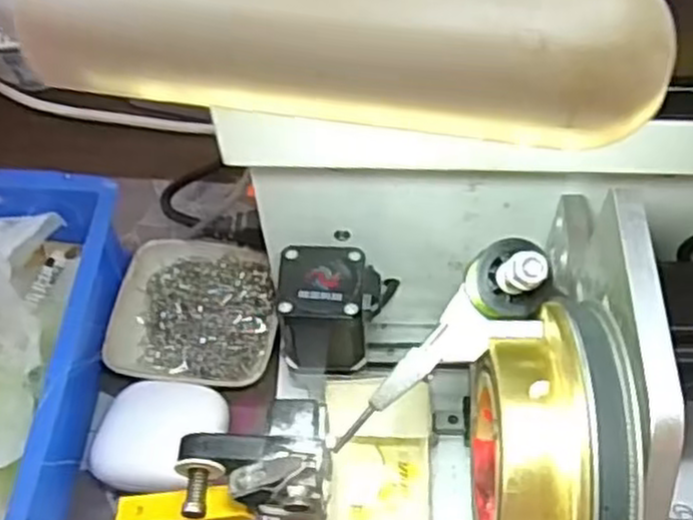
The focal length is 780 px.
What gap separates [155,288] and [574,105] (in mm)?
429

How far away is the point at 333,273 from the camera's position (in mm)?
380

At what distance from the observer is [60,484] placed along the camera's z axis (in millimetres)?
399

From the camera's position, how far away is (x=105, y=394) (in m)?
0.466

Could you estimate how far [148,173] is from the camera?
543mm

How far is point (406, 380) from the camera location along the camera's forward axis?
277 mm

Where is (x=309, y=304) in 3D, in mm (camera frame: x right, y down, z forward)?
(-17, 23, 373)

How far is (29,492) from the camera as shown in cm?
36.1

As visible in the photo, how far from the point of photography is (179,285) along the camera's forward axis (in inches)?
19.50

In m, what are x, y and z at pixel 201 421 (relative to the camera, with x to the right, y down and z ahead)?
(-0.078, 0.090, 0.421)

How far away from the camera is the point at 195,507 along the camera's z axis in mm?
297

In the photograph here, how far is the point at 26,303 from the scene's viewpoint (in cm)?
48.4

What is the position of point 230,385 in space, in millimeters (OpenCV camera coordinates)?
(-67, 75, 454)
